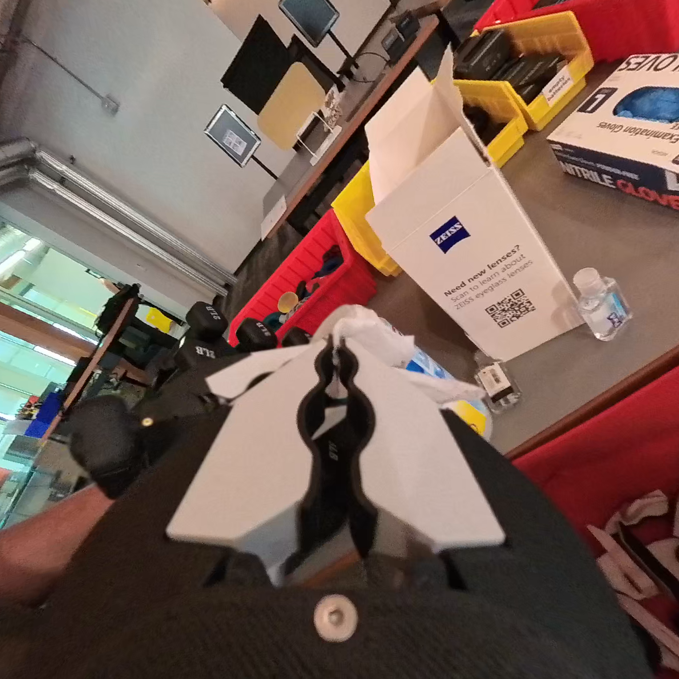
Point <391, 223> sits 306 millimetres from the camera.
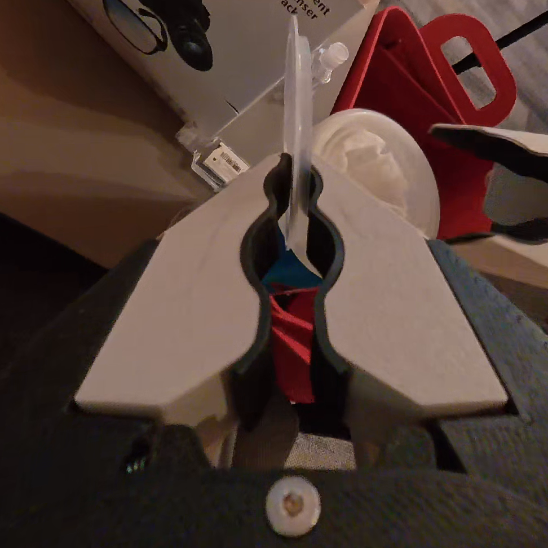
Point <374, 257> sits 90 millimetres from the camera.
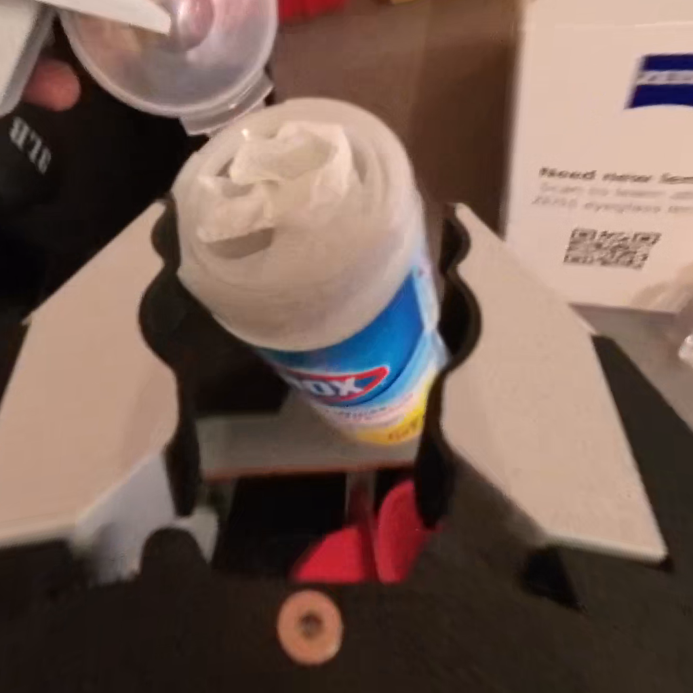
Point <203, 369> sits 370 millimetres from the camera.
